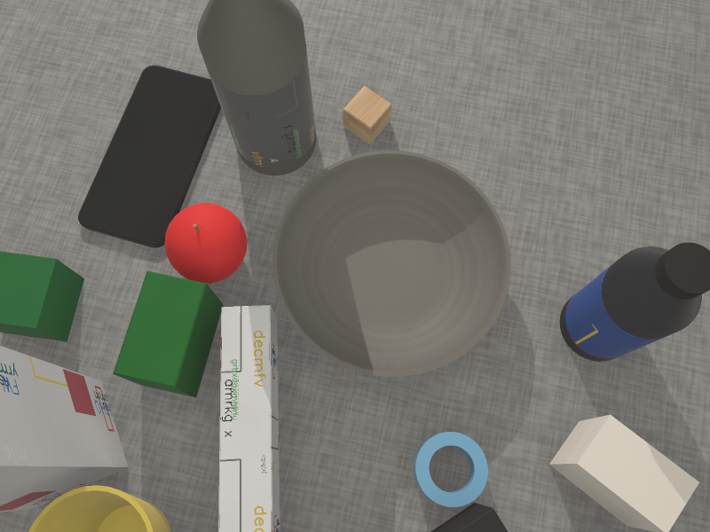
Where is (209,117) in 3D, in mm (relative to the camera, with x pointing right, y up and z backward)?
(-123, 126, -555)

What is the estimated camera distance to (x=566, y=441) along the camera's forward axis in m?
0.48

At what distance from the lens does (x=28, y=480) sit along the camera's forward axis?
36.5 cm

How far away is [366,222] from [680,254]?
24.0cm

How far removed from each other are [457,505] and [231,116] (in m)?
0.32

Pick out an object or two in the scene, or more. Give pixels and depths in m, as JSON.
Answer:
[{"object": "phone", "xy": [152, 157], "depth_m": 0.544}, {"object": "bottle", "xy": [636, 301], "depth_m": 0.393}]

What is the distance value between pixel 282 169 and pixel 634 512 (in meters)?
0.36

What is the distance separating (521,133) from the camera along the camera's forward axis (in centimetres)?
55.9

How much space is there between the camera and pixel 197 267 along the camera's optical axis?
1.560ft

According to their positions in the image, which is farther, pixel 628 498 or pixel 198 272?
pixel 198 272

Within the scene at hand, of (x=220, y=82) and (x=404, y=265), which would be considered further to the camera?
(x=404, y=265)

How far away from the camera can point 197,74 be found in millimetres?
577

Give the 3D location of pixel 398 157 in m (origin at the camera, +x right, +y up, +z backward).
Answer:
(0.034, 0.085, -0.513)

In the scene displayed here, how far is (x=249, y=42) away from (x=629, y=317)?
286 millimetres

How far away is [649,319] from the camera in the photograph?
0.39 meters

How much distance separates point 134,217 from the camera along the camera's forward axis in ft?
1.73

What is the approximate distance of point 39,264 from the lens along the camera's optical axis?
1.543 feet

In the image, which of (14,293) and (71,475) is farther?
(14,293)
